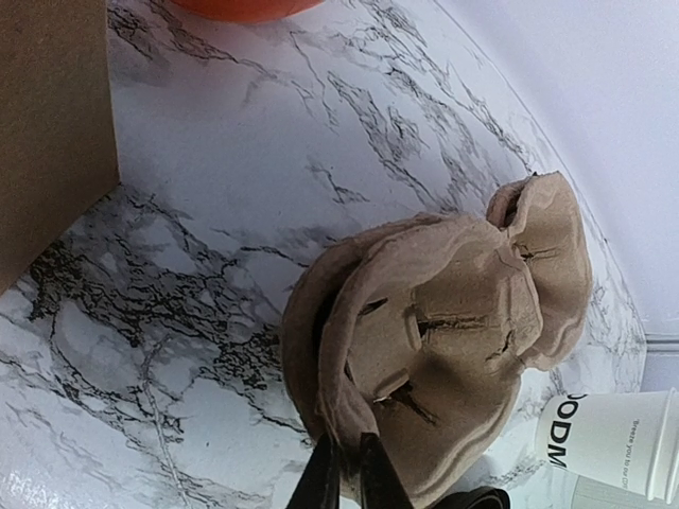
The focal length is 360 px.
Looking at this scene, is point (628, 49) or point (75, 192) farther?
point (628, 49)

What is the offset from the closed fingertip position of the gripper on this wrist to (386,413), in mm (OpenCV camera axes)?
(17, 15, 58)

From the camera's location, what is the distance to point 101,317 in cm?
11.0

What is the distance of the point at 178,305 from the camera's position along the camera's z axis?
12.7 cm

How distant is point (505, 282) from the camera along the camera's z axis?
5.63 inches

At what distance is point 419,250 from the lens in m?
0.112

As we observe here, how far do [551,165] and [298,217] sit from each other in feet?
0.918

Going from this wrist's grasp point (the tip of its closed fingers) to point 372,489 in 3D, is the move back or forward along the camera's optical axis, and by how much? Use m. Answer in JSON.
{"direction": "back", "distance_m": 0.028}

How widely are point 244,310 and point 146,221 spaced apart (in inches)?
2.10

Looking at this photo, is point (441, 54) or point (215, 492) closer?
point (215, 492)

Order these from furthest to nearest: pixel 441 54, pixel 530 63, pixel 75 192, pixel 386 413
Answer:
1. pixel 530 63
2. pixel 441 54
3. pixel 386 413
4. pixel 75 192

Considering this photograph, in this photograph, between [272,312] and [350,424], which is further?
[272,312]

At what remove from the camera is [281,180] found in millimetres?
156

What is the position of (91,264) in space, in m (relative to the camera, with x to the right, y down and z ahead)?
(-0.095, 0.001, 0.111)

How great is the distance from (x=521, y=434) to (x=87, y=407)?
0.283 meters

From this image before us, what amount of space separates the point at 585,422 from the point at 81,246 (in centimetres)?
33.0

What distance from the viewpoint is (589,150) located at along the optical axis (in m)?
0.327

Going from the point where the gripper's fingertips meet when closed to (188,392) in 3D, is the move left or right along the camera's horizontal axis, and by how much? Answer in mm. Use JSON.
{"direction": "left", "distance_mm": 63}

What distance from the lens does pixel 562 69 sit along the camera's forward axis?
0.883 feet

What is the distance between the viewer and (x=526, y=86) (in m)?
0.304

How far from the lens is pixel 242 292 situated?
0.142 m

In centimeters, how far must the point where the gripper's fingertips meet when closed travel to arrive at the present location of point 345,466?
0.8

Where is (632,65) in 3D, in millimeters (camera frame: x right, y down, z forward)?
(263, -181, 222)

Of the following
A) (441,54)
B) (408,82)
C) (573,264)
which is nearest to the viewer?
(573,264)

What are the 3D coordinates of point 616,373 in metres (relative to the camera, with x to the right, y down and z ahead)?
(0.375, 0.155, 0.382)

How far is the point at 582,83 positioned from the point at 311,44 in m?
0.275

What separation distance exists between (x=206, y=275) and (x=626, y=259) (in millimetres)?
559
